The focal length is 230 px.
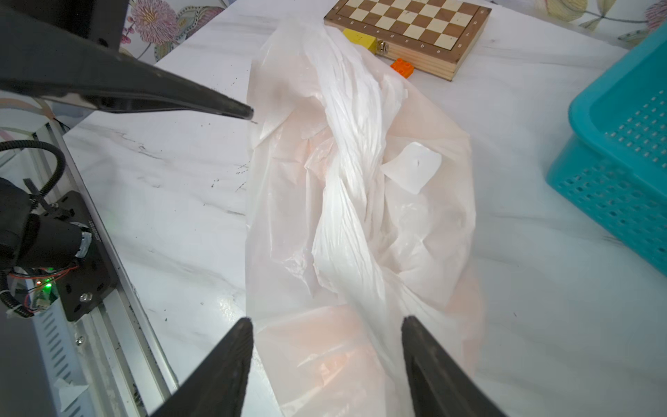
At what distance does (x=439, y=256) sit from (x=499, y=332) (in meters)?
0.170

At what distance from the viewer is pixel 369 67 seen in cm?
18.0

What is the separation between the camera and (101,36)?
4.26 inches

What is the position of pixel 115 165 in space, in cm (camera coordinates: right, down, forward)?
(-36.5, -5.2, 40.6)

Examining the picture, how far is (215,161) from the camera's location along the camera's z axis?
14.73 inches

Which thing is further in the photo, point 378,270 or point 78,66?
point 378,270

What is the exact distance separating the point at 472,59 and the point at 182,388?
18.87 inches

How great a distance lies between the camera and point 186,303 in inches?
11.74

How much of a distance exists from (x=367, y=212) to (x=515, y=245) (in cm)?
22.4

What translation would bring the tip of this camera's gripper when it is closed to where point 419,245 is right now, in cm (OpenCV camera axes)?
(5.9, -2.3, 4.8)

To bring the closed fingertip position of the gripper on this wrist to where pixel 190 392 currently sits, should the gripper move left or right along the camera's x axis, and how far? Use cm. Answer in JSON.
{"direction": "left", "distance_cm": 3.4}

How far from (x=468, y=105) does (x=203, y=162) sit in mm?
412

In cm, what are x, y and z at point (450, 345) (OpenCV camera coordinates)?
(6.7, 7.4, 12.4)

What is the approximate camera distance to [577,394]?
0.689ft

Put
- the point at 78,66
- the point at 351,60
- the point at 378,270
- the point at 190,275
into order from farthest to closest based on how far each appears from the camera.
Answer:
the point at 190,275 → the point at 351,60 → the point at 378,270 → the point at 78,66

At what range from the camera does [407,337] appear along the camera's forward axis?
0.090 m

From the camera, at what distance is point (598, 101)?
20.1cm

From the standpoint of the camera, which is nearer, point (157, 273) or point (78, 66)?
point (78, 66)

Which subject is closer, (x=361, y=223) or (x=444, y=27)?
(x=361, y=223)

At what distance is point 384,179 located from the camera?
0.542ft

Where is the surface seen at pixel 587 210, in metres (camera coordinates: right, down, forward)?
(0.283, 0.013, 0.251)

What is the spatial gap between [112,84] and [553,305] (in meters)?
0.369

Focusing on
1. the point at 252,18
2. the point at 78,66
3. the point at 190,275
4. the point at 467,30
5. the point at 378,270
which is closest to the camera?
the point at 78,66

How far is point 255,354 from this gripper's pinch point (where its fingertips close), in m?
0.219

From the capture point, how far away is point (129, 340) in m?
0.293

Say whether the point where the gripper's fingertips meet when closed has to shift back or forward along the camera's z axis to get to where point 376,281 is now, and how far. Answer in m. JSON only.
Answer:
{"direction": "forward", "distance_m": 0.034}

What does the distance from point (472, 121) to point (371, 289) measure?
30.6 cm
